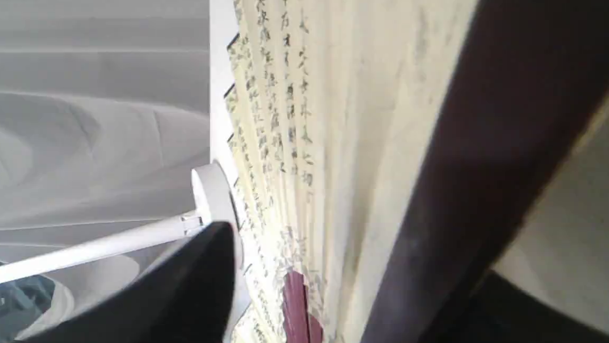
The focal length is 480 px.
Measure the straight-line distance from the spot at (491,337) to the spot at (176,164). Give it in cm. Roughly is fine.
About 196 cm
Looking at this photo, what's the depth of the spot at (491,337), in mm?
About 70 mm
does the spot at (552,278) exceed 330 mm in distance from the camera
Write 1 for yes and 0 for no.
0
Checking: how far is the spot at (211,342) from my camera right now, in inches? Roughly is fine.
About 4 in
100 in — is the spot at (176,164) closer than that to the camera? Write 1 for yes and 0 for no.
1
